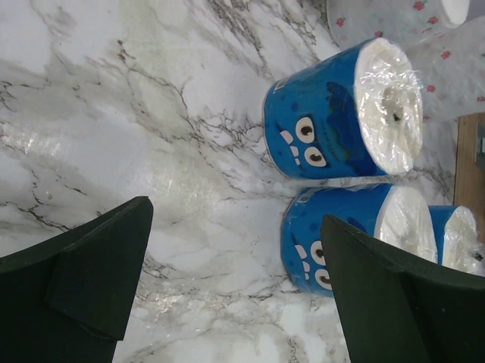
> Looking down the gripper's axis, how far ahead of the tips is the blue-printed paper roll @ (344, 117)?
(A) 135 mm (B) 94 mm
B
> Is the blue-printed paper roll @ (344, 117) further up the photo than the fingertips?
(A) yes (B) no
A
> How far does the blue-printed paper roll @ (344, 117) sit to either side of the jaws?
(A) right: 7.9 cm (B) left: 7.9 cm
A
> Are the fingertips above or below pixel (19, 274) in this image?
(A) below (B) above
B
